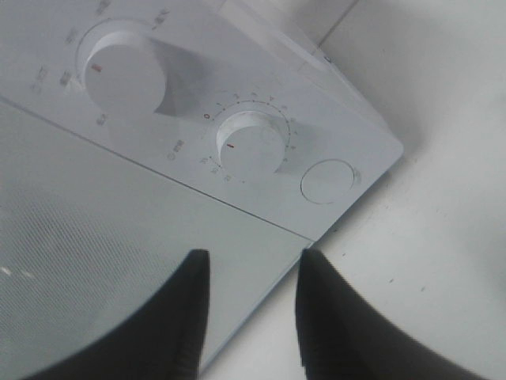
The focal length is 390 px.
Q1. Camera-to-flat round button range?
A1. 23.9 centimetres.

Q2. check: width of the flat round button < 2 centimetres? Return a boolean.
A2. False

